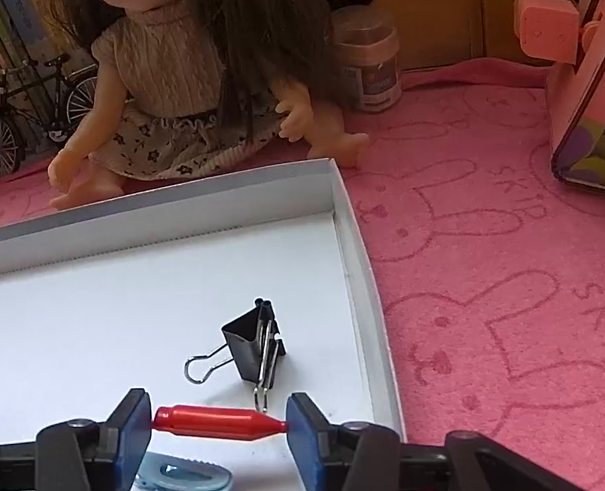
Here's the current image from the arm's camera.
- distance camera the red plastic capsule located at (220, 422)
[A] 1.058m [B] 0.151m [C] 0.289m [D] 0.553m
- B
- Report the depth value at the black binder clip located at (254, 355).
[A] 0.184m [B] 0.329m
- A
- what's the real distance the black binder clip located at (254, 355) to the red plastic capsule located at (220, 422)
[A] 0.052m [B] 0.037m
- B
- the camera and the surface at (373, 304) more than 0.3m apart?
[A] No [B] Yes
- A
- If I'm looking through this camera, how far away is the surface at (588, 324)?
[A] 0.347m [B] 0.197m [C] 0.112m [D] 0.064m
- B
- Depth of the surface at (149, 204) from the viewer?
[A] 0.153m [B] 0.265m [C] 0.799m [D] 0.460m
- B
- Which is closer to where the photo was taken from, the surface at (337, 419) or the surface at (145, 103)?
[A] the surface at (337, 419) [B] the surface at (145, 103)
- A
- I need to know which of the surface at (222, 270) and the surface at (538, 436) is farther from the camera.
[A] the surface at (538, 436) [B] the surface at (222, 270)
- B
